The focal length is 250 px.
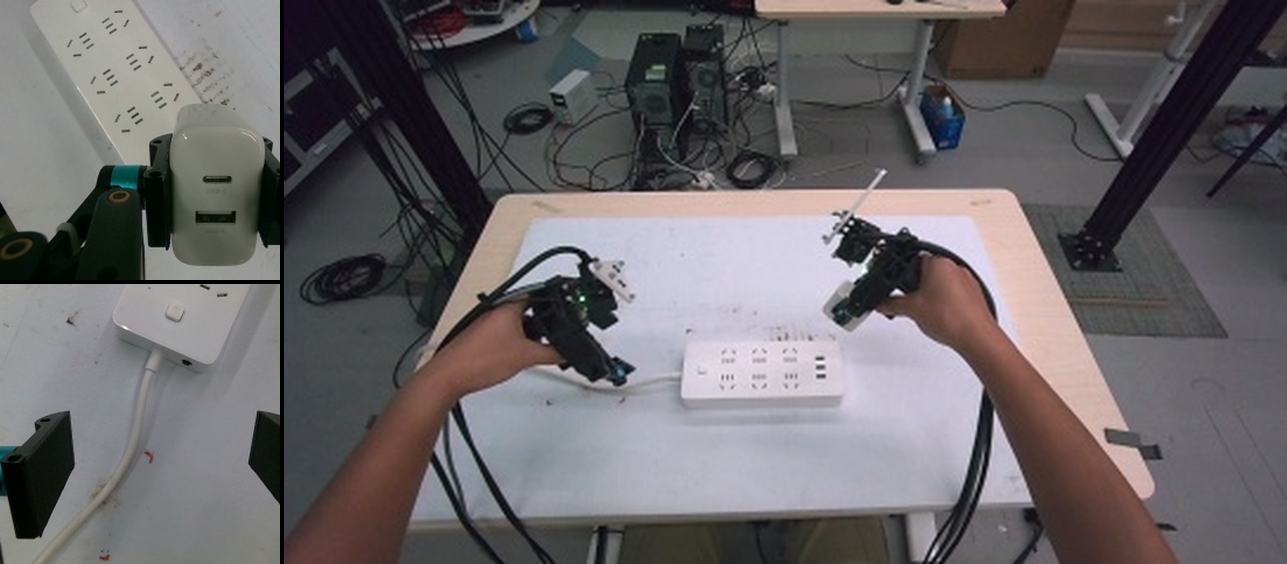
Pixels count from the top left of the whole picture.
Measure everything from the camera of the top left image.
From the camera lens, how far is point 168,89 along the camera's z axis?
0.224 metres

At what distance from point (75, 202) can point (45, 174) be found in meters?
0.041

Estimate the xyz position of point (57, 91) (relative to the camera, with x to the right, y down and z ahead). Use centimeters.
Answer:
(-8.2, -5.0, 27.5)

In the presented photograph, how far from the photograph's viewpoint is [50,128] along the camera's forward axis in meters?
0.273

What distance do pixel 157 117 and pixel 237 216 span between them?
0.151 m

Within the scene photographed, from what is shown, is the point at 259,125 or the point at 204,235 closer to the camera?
the point at 204,235

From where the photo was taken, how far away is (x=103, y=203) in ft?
0.227

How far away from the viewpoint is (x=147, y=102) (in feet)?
0.743

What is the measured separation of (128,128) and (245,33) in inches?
5.99

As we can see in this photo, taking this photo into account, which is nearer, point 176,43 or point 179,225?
point 179,225

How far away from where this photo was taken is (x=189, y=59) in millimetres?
251

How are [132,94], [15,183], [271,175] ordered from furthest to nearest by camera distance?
[15,183]
[132,94]
[271,175]

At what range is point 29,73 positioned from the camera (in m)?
0.283

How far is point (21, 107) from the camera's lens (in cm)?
28.2

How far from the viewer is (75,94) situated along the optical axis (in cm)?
27.1

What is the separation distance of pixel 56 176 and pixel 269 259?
0.220m

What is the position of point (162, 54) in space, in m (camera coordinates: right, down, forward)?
(0.021, -0.077, 0.228)
